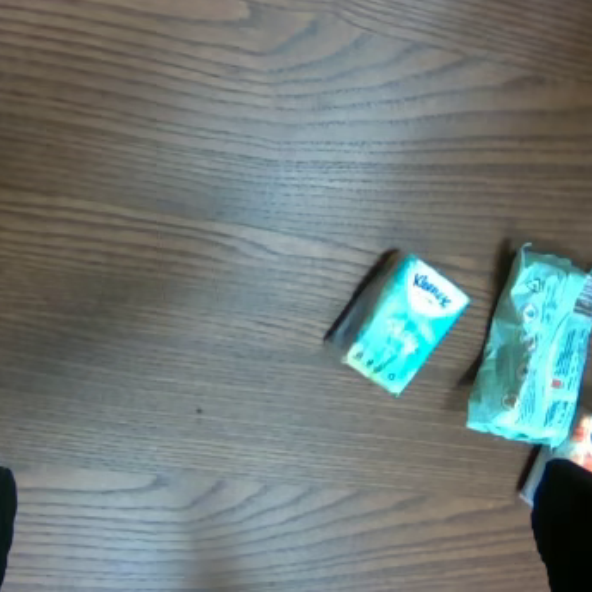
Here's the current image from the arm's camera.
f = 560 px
To line the gripper up with the black barcode at (x=585, y=307), it needs to move 20.0 cm right.
Along the gripper's pointing direction, the black barcode at (x=585, y=307) lies ahead of the fingertips by 23.7 cm.
